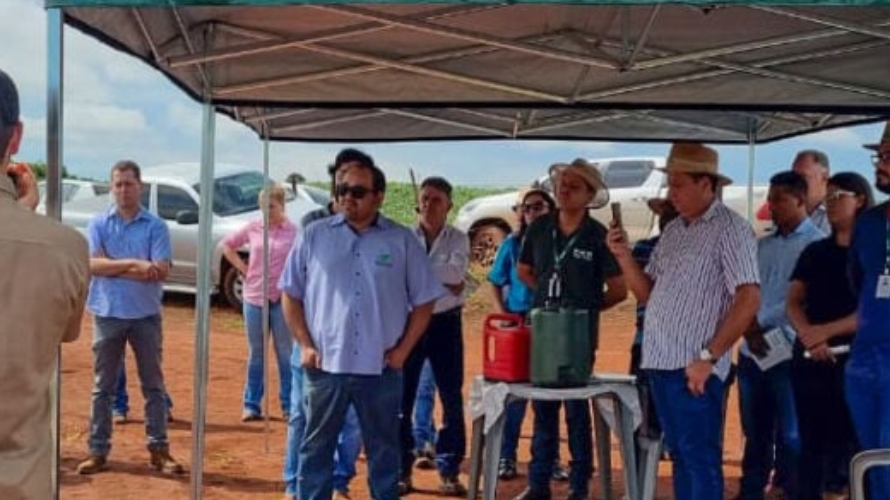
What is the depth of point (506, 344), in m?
5.676
